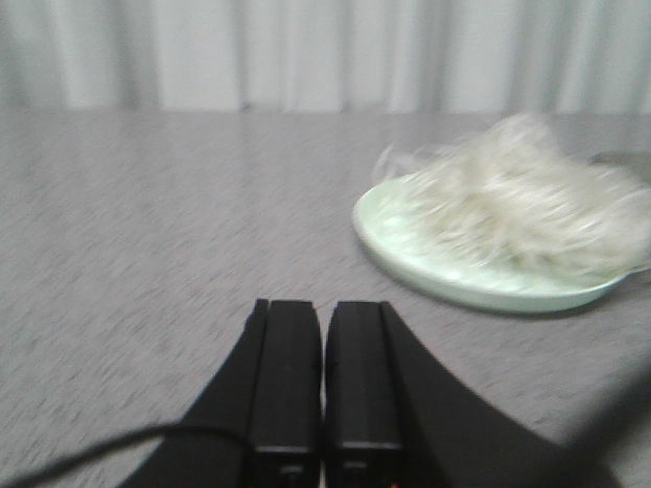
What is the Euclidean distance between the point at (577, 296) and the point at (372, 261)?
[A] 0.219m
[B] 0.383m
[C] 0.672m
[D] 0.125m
D
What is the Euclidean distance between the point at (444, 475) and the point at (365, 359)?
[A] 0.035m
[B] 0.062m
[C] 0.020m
A
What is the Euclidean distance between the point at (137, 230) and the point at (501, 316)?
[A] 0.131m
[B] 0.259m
B
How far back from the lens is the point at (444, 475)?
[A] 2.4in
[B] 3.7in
A
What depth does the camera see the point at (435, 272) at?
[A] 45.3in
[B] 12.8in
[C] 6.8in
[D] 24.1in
B
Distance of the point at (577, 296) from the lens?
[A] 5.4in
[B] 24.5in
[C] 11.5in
C
